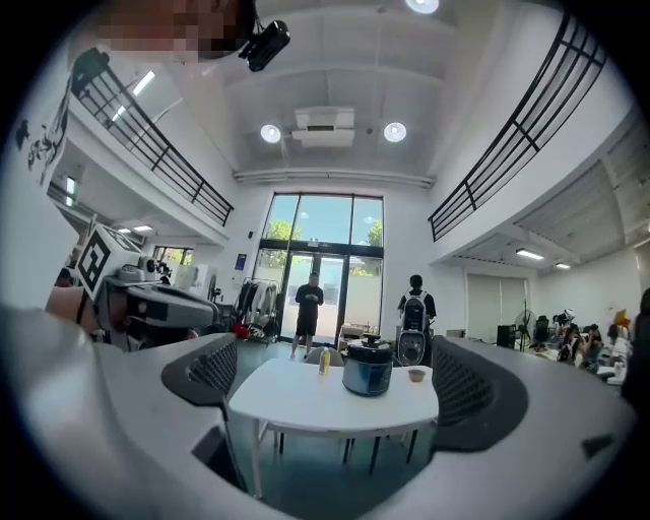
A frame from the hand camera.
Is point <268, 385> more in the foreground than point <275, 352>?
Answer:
Yes
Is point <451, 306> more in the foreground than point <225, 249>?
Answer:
Yes
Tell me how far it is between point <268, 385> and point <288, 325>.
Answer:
About 4.06 m
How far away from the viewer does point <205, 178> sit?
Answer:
About 3.90 m
